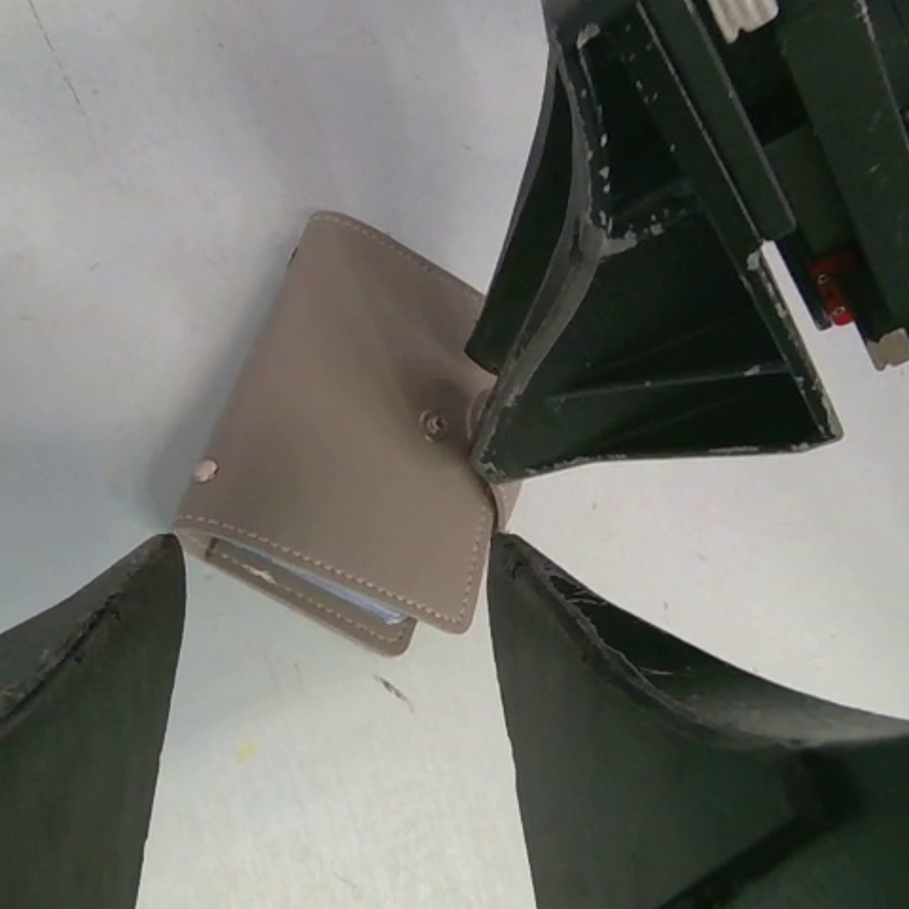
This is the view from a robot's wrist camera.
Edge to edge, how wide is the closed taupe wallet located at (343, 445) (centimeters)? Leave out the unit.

8

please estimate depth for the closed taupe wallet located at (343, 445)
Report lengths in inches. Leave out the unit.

8

